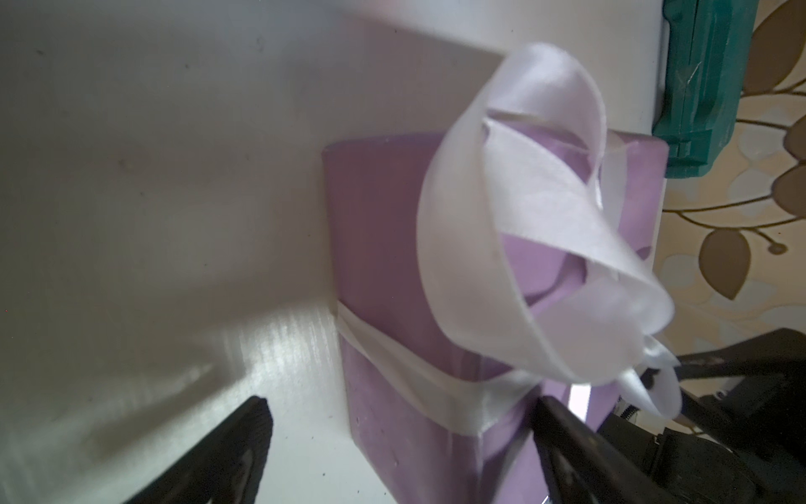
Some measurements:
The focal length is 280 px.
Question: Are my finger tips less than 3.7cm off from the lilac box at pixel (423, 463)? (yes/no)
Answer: yes

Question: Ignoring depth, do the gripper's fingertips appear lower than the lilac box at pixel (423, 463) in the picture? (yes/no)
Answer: no

